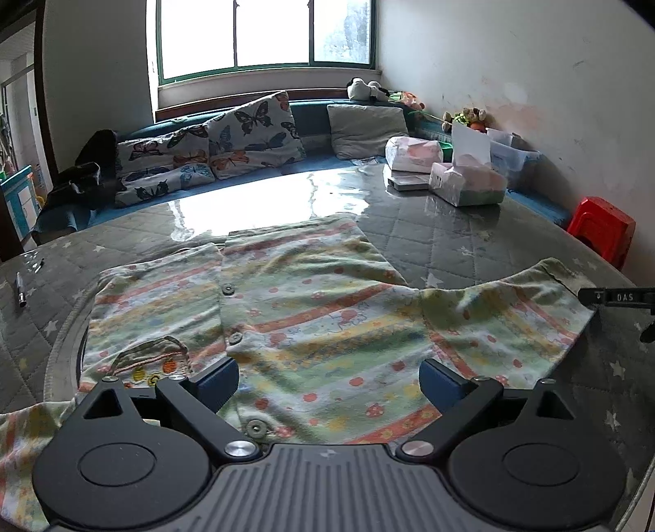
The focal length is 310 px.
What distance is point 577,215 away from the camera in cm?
104.9

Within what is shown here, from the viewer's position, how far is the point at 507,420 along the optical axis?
0.080 meters

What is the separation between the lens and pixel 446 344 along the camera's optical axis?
233 mm

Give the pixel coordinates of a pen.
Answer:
[21,291]

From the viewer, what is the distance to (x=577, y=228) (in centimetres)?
106.9

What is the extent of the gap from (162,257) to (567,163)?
195.4 cm

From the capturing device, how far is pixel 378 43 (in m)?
2.328

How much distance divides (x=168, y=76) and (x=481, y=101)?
8.303ft

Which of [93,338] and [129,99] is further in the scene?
[129,99]

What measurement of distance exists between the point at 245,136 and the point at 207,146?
0.240 metres

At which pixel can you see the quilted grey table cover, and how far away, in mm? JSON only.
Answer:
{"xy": [450, 246], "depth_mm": 368}

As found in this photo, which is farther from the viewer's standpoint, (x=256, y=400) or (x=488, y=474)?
(x=256, y=400)

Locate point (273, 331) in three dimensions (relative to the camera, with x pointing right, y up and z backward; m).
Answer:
(-0.048, -0.037, -0.256)

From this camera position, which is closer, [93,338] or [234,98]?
[93,338]

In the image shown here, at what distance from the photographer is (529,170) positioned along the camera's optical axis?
1.418 metres

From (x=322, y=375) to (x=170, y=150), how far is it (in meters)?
1.796

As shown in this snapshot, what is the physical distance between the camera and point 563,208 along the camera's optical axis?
4.392ft

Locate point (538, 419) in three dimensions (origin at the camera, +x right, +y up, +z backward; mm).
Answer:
(55, -35, -61)

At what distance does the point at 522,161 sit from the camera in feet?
4.430
